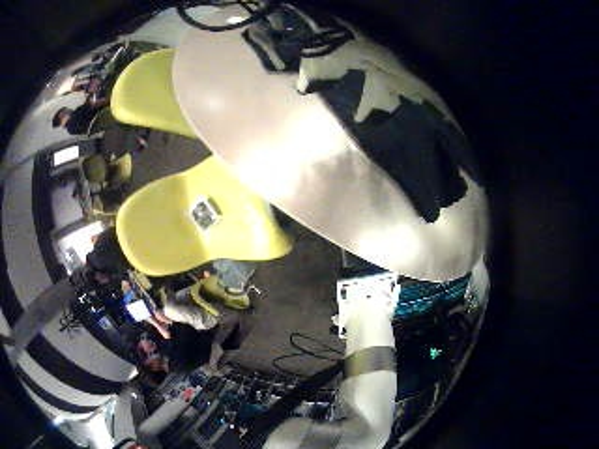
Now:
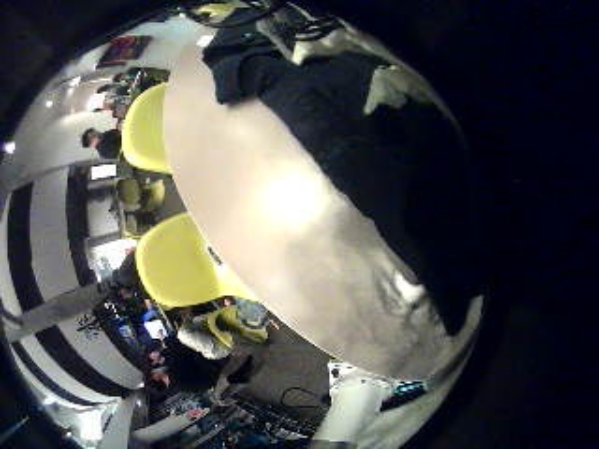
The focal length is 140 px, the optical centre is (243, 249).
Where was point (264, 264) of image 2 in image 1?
[300, 180]
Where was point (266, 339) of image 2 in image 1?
[249, 306]
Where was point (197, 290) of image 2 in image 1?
[184, 257]
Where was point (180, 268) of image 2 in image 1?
[165, 235]
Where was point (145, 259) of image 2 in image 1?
[127, 229]
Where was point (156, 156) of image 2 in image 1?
[150, 111]
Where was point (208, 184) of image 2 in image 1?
[243, 121]
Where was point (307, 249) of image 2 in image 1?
[334, 166]
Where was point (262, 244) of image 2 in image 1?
[299, 164]
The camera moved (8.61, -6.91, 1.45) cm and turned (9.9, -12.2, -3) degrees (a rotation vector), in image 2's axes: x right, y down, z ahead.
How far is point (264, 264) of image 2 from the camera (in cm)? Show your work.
Same point in image 1: (300, 180)
Lens distortion: too large to triangulate
Estimated depth ≈ 13.5 cm
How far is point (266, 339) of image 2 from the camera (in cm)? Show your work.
Same point in image 1: (249, 306)
Lens distortion: too large to triangulate
Estimated depth ≈ 138.5 cm
